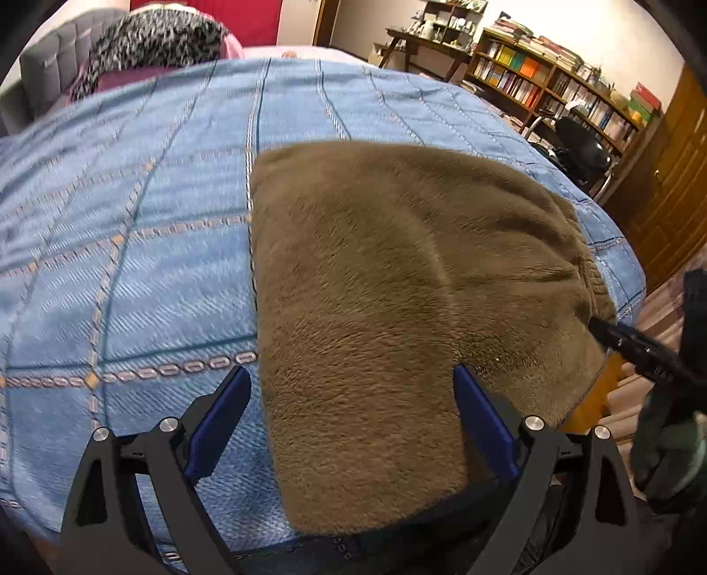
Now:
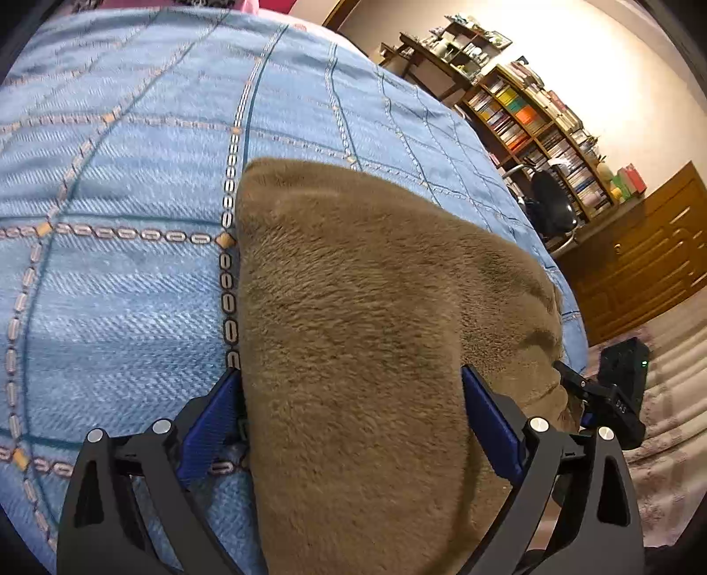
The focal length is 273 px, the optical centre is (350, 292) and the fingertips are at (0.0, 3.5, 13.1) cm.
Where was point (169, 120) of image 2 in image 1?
[196, 156]
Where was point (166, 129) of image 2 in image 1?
[195, 162]
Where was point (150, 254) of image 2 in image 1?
[198, 236]
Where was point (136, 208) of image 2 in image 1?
[185, 212]
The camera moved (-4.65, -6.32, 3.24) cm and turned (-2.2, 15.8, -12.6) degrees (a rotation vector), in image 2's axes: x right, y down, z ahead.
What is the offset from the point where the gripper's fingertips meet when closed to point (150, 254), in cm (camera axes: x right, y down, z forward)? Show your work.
In image 1: (198, 236)
Lens distortion: too large to triangulate
Depth ≈ 12.2 cm
Right of the camera ≈ -11.2 cm
Down from the camera ≈ -2.1 cm
Offset = (right, down, depth) − fingertips = (-11.2, -2.1, 12.2) − (0.0, 3.5, 13.1) = (-11.2, -5.6, -0.9) cm
Between the fingers? no
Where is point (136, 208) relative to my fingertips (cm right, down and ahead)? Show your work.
In image 1: (185, 212)
Lens distortion: too large to triangulate
Depth ≈ 12.6 cm
Right of the camera ≈ -13.4 cm
Down from the camera ≈ -5.2 cm
Offset = (right, down, depth) − fingertips = (-13.4, -5.2, 12.6) − (0.0, 3.5, 13.1) = (-13.4, -8.7, -0.5) cm
Between the fingers? no
